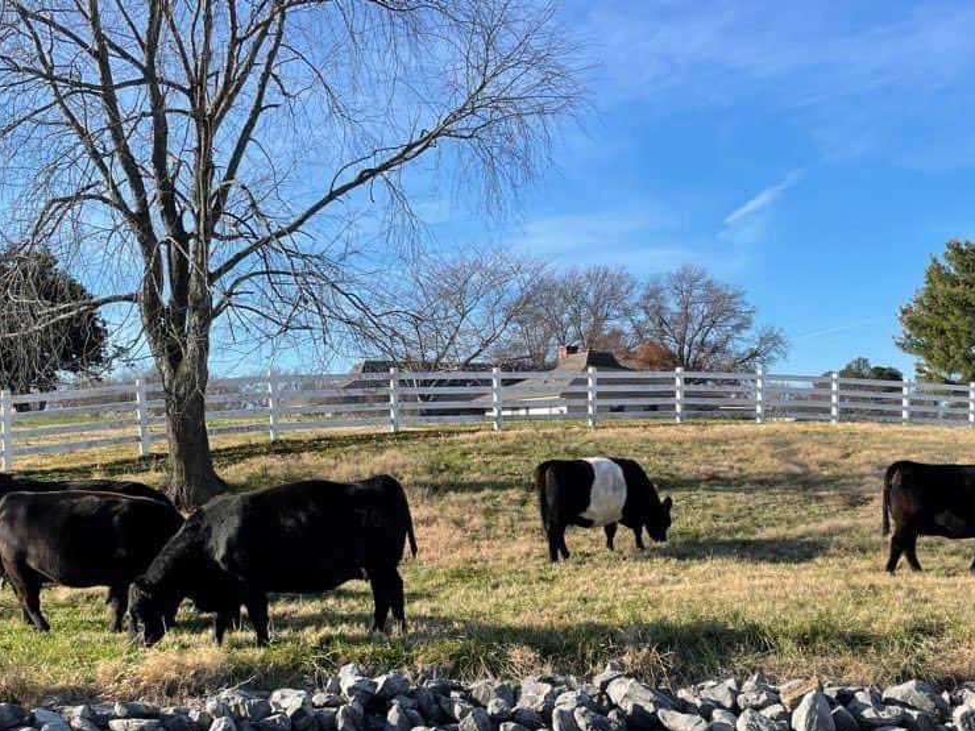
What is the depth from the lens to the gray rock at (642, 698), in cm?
483.2
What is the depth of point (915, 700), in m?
5.049
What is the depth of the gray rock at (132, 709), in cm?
452.3
